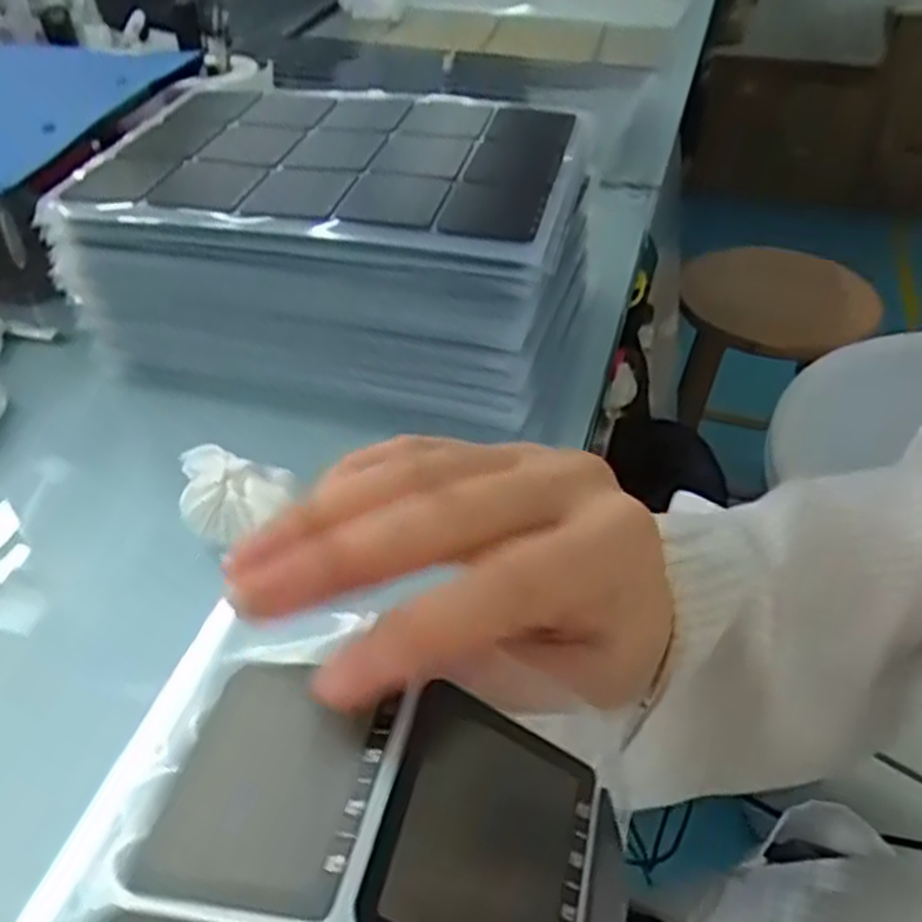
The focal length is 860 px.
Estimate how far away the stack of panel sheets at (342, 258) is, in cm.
53.9
